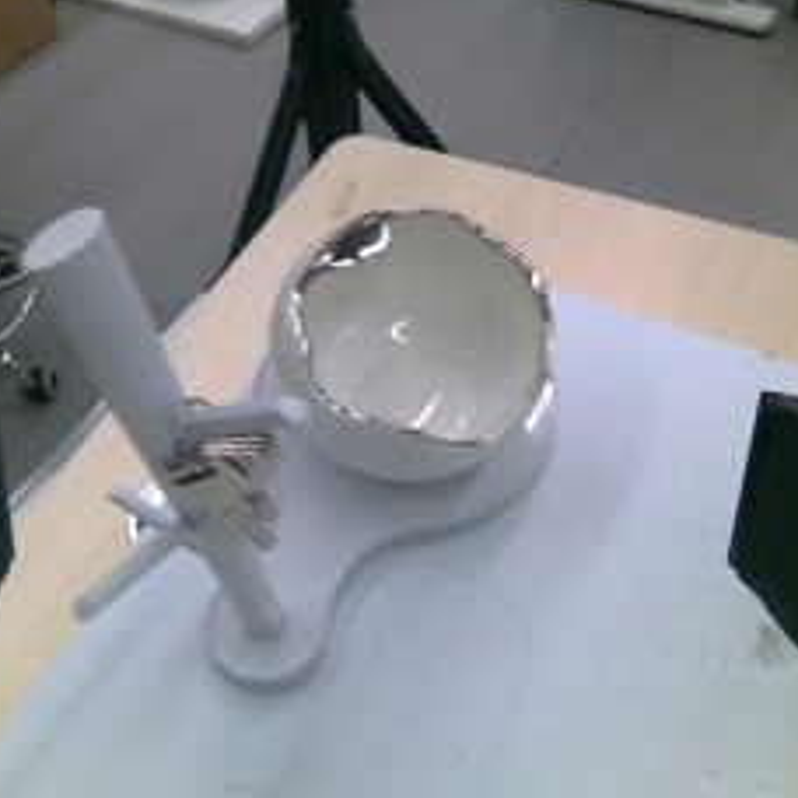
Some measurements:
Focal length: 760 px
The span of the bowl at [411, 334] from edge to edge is 13.1 cm.
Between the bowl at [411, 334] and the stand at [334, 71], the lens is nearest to the bowl.
